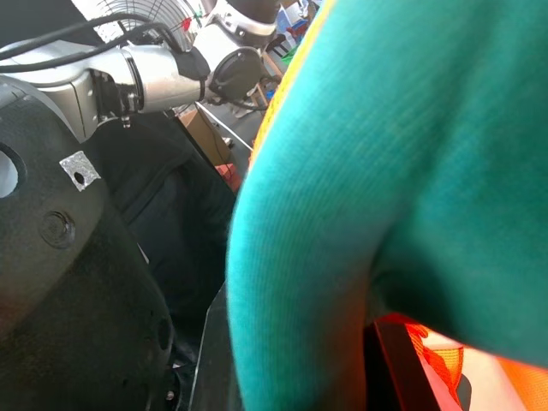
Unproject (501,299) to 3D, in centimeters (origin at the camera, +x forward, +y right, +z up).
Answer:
(5.2, 3.6, -1.5)

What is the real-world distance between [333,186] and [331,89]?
14 mm

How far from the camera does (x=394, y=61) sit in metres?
0.045

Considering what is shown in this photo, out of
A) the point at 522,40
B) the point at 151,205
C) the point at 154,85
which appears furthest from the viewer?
the point at 151,205

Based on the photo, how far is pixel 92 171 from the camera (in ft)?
0.774

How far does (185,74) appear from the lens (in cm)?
33.9

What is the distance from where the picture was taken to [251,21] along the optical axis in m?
0.331

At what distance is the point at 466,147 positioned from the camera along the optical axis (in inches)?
1.89

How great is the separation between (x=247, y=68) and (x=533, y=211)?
0.355 m

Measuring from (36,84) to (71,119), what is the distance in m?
0.036

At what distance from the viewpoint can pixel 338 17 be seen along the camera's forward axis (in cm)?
4.5

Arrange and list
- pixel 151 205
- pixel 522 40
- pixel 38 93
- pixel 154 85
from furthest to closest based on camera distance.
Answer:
1. pixel 151 205
2. pixel 154 85
3. pixel 38 93
4. pixel 522 40

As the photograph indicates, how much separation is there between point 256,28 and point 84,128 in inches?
7.48

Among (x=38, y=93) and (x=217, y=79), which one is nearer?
(x=38, y=93)

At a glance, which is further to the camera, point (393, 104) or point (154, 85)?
point (154, 85)

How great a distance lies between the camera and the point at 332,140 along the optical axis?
0.158ft

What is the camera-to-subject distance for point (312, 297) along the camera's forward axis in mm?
52

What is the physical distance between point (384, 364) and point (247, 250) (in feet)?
0.113

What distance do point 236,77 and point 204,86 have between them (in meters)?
0.038

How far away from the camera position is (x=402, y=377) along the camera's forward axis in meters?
0.060

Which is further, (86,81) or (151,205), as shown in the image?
(151,205)

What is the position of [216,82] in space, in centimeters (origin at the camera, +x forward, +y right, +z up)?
(35.9, -5.7, 13.1)

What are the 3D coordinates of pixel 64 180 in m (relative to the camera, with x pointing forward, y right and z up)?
(0.210, -0.129, 0.016)
